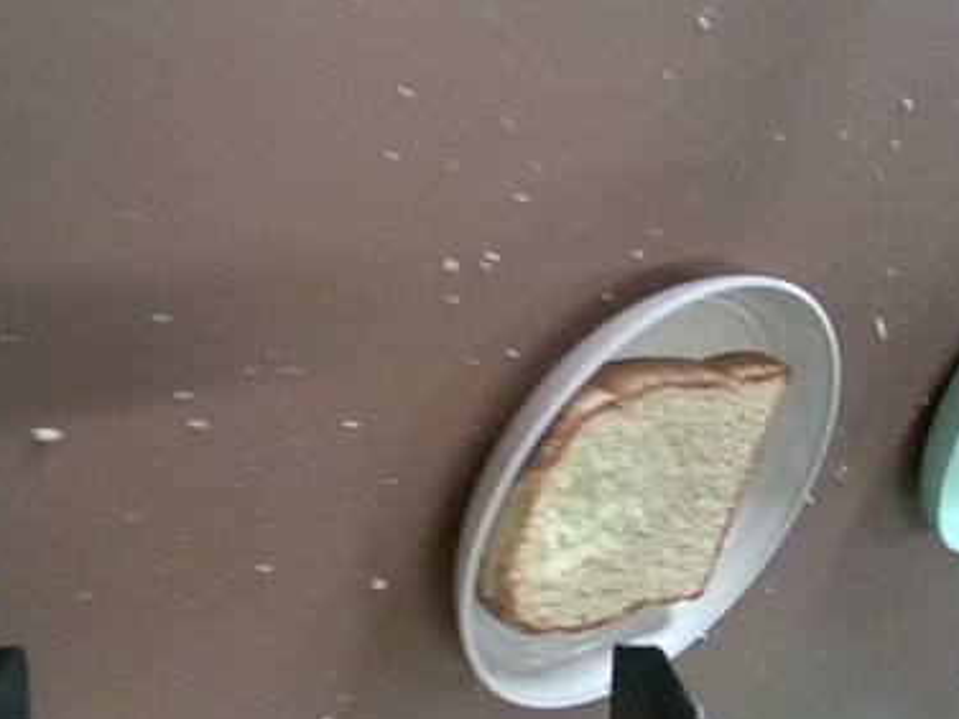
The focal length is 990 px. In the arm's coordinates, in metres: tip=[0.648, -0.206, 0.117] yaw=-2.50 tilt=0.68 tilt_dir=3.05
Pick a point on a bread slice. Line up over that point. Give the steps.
Bread slice: pixel (613, 523)
Where the gripper would land: (95, 331)
Gap right in the picture: about 0.172 m
Gap up in the picture: about -0.134 m
Picture right, in the arm's axes = (cos(yaw), sin(yaw)) = (cos(-2.50), sin(-2.50)) = (-0.801, -0.598)
Picture up, in the arm's axes = (-sin(yaw), cos(yaw)) = (0.598, -0.801)
Move = gap right * picture right + gap up * picture up = 0.172 * (-0.801, -0.598) + (-0.134) * (0.598, -0.801) = (-0.218, 0.004) m
Target = tip + move = (0.648, -0.206) + (-0.218, 0.004) = (0.430, -0.202) m
Distance to move = sqrt((-0.218)^2 + 0.004^2) = 0.218 m
Lined up before moving (within 0.02 m)? 0.218 >= 0.02, so no
